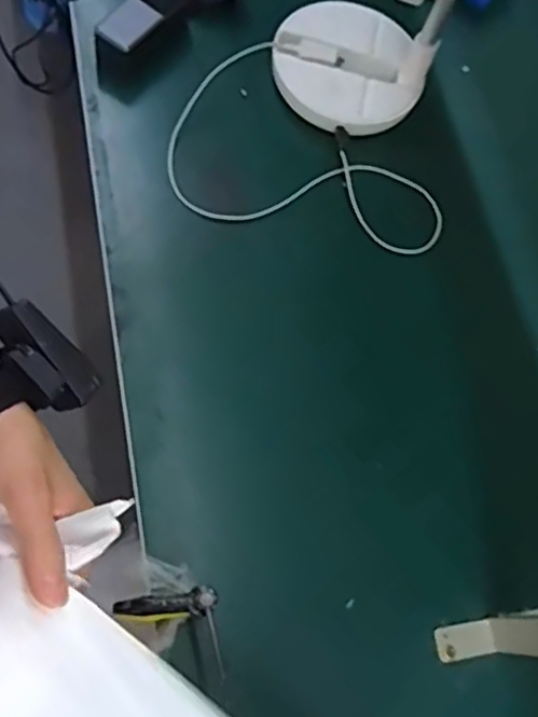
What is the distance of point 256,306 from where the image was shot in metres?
0.771

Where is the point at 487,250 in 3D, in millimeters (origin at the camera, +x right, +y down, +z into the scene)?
(263, -130, 836)

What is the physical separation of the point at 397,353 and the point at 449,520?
0.184m

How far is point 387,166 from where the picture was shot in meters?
0.859

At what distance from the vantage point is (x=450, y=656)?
2.168ft

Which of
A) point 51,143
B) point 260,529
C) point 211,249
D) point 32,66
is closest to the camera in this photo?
point 260,529

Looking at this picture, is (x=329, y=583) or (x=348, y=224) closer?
(x=329, y=583)

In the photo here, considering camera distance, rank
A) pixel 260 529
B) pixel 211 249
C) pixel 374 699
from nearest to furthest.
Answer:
pixel 374 699 < pixel 260 529 < pixel 211 249

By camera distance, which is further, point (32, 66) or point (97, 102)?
point (32, 66)

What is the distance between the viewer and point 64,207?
1.524 m

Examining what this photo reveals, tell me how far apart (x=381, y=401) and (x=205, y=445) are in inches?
7.56

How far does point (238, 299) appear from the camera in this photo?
0.772 meters

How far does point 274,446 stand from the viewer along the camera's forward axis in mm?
731

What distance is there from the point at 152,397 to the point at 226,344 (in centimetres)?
9.9

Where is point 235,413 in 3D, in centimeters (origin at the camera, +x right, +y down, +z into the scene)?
(-3.6, 5.9, 73.7)

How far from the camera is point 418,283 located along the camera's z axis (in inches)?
31.53

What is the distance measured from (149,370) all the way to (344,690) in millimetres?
367

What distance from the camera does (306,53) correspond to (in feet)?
2.874

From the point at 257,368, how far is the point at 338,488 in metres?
0.154

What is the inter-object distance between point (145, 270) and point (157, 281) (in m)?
0.020

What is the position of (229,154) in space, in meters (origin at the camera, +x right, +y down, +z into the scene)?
(-0.048, -0.245, 0.831)

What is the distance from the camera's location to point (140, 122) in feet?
2.825
